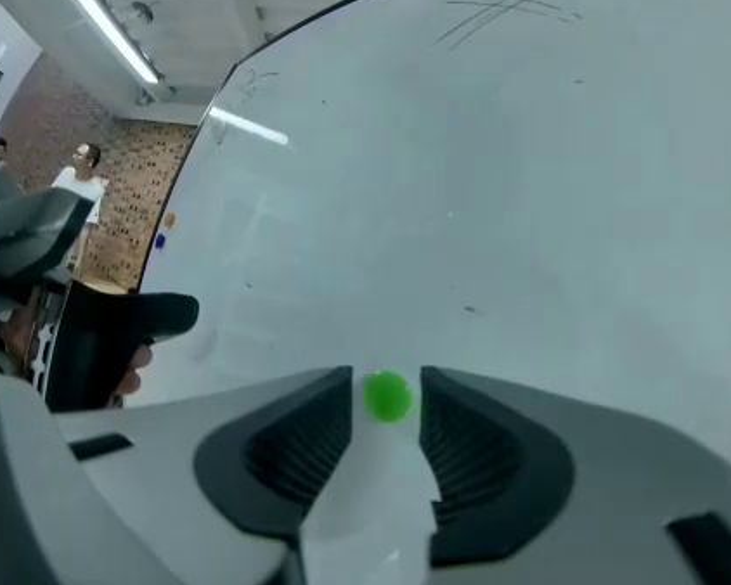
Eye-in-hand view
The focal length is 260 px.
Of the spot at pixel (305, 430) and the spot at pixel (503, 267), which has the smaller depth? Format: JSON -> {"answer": "spot at pixel (305, 430)"}
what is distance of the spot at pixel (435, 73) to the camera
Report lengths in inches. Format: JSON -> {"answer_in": 6.6}
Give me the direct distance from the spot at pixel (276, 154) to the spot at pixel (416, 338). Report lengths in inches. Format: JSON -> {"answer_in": 9.7}
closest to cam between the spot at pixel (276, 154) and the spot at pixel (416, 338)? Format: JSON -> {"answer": "spot at pixel (416, 338)"}
